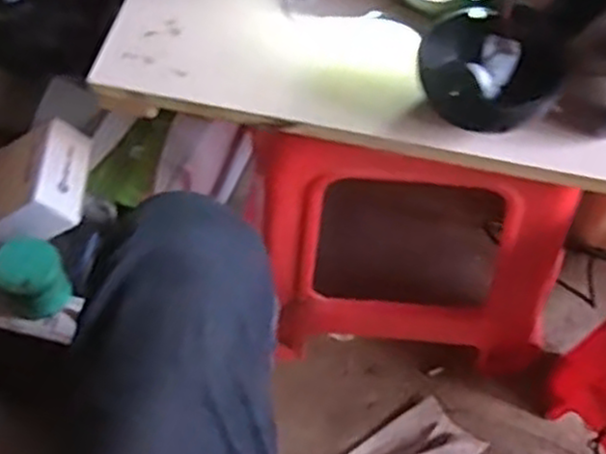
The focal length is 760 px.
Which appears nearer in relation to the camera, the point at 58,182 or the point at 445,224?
the point at 58,182

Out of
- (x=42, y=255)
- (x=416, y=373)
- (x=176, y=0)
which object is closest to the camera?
(x=176, y=0)

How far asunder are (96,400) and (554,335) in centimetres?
66.0

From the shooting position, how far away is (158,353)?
1.562 feet

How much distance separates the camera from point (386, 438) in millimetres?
893

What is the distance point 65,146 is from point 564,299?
649 mm

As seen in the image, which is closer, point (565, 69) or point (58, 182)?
point (565, 69)

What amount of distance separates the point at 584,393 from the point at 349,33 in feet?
1.602

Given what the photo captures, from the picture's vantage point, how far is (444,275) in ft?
3.188

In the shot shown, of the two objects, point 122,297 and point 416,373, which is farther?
point 416,373

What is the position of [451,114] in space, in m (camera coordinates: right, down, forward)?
(0.102, -0.078, 0.520)

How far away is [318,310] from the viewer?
838 mm

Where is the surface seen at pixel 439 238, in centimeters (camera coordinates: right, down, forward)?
(18.2, 1.6, 100.7)

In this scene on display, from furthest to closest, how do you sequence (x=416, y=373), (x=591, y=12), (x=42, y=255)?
(x=416, y=373)
(x=42, y=255)
(x=591, y=12)

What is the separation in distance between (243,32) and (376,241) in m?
0.395

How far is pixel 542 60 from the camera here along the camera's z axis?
0.578 m

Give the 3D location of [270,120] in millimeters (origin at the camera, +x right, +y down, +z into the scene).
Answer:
(-25, -83, 592)

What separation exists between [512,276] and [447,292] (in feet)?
0.654

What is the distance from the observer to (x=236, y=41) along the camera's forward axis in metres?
0.617

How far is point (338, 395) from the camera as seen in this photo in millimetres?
937

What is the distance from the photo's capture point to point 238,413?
49.3 cm

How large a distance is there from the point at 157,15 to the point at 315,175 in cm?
18.6

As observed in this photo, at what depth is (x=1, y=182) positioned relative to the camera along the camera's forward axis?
2.622 feet
